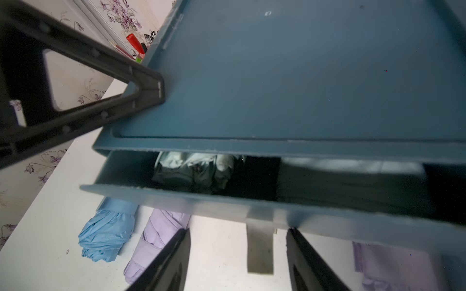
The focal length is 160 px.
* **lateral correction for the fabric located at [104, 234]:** left
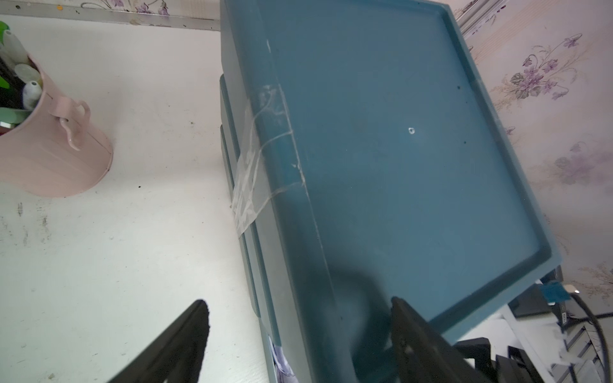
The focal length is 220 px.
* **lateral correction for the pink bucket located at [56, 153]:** left
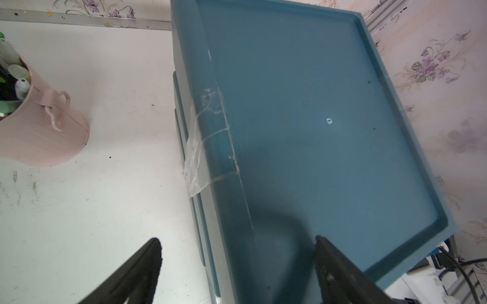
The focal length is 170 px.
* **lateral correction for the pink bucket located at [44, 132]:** left
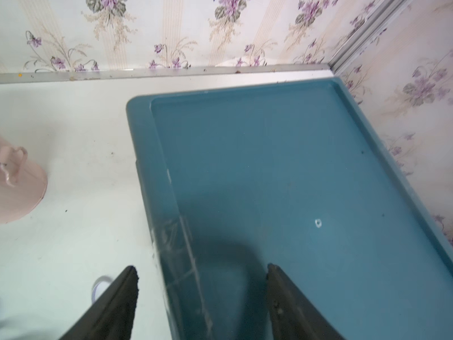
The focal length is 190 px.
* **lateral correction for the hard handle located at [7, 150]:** left
